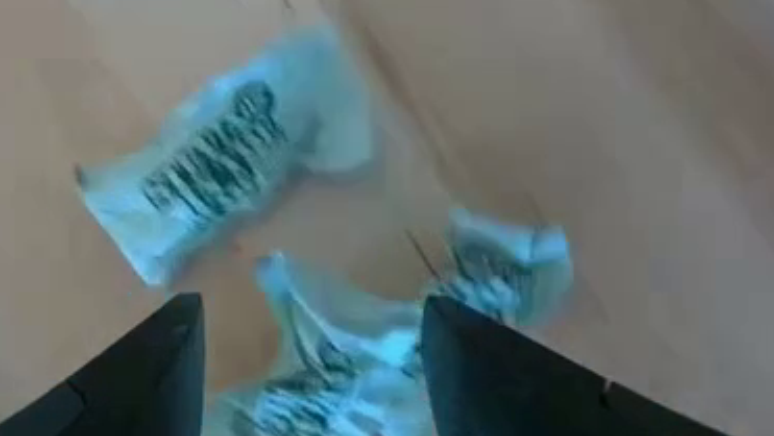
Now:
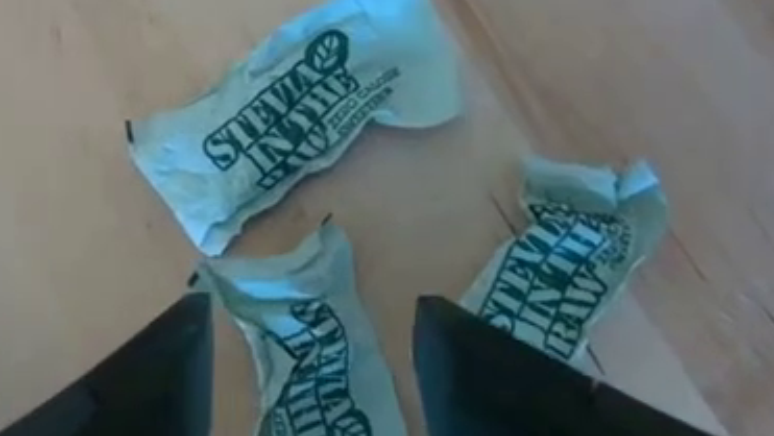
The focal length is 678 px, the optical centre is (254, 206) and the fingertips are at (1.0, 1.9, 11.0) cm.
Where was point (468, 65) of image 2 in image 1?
[382, 112]
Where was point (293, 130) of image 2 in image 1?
[223, 173]
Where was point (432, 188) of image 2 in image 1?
[354, 227]
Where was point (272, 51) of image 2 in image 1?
[203, 105]
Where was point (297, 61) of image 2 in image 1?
[226, 114]
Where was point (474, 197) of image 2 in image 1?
[392, 234]
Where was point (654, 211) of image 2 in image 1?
[559, 271]
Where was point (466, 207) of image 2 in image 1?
[385, 245]
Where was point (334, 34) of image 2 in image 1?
[260, 89]
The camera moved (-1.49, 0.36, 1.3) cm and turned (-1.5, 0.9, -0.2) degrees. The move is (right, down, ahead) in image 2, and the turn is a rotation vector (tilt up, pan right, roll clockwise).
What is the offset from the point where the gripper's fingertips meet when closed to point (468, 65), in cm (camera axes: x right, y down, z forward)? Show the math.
Same point in image 1: (382, 112)
Lens distortion: small
Corrected for the turn = (382, 112) rotated by (1.5, -0.9, 0.2) degrees = (372, 95)
Disparity in x = 372 - 468 = -96 px
Pixels from centre = 372 - 254 = 118 px
Depth = (focal length * move right - pixels from centre * move ahead) / disparity = (678 * (-1.49) - 118 * 1.3) / (-96) = (-1010.22 - 153.4) / (-96) = -1163.62 / (-96) = 12.1 cm
Right of the camera = (x - centre x) * depth / focal length = (468 - 254) * 12.1 / 678 = 3.8 cm
Down from the camera = (y - centre y) * depth / focal length = (65 - 206) * 12.1 / 678 = -2.5 cm
Offset = (right, down, depth) - fingertips = (3.8, -2.5, 12.1) - (1.0, 1.9, 11.0) = (2.8, -4.4, 1.1) cm
If I closed now, would that point be between the fingertips? no
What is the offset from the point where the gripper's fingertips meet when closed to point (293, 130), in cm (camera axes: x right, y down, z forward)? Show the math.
Same point in image 1: (223, 173)
Lens distortion: small
Corrected for the turn = (223, 173) rotated by (1.5, -0.9, 0.2) degrees = (212, 155)
Disparity in x = 212 - 293 = -81 px
Pixels from centre = 212 - 254 = -42 px
Depth = (focal length * move right - pixels from centre * move ahead) / disparity = (678 * (-1.49) - (-42) * 1.3) / (-81) = (-1010.22 - (-54.6)) / (-81) = -955.62 / (-81) = 11.8 cm
Right of the camera = (x - centre x) * depth / focal length = (293 - 254) * 11.8 / 678 = 0.7 cm
Down from the camera = (y - centre y) * depth / focal length = (130 - 206) * 11.8 / 678 = -1.3 cm
Offset = (right, down, depth) - fingertips = (0.7, -1.3, 11.8) - (1.0, 1.9, 11.0) = (-0.3, -3.2, 0.8) cm
If I closed now, would that point be between the fingertips? no
